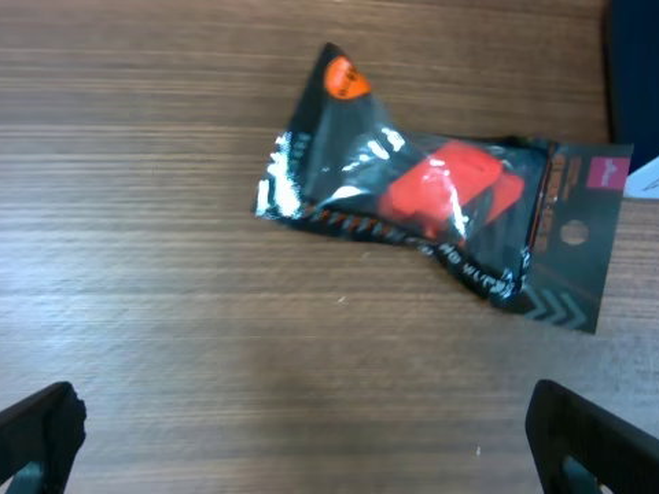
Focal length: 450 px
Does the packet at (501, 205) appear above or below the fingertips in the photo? Above
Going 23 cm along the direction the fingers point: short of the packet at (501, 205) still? No
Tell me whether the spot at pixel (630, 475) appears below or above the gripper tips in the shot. Below
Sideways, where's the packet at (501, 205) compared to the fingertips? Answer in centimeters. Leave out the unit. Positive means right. 8.3
